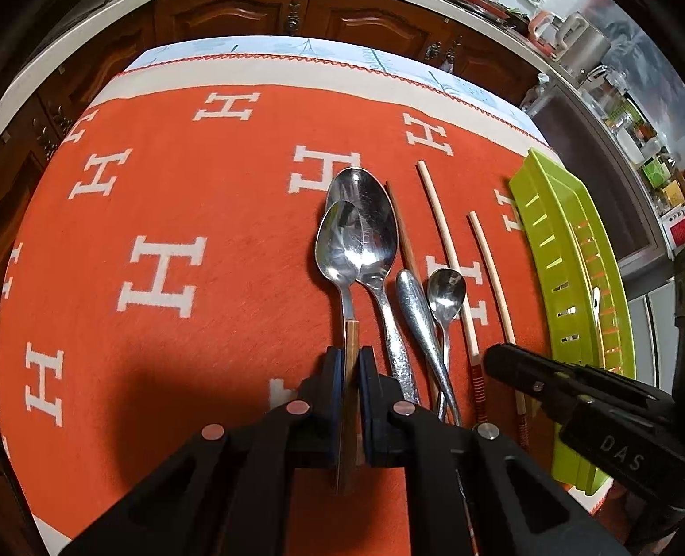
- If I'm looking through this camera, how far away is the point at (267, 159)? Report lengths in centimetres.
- The depth is 16.0 centimetres.
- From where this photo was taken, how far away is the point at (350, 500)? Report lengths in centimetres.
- Somewhere near 10.2 centimetres.
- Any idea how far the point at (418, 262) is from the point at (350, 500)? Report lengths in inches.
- approx 5.5 inches
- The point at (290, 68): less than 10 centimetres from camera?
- No.
